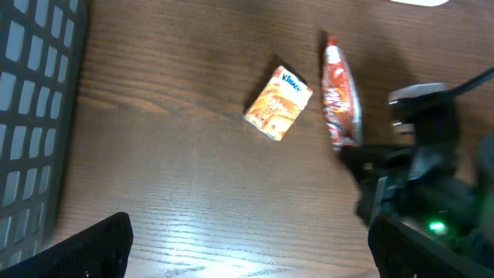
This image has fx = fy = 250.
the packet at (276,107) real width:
2.0 inches
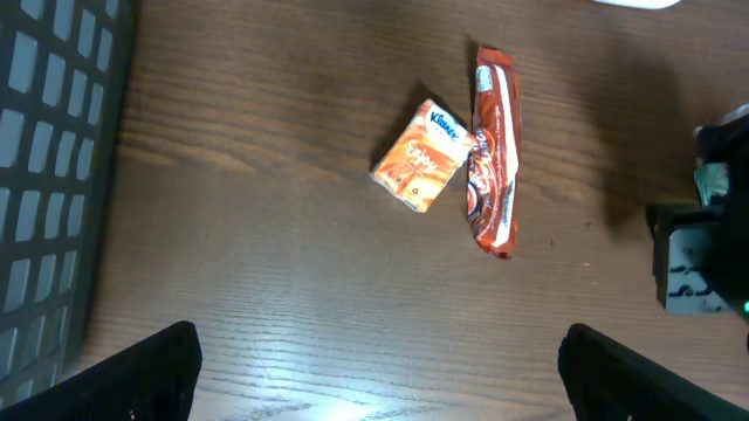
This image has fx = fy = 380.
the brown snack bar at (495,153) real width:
1.4 inches
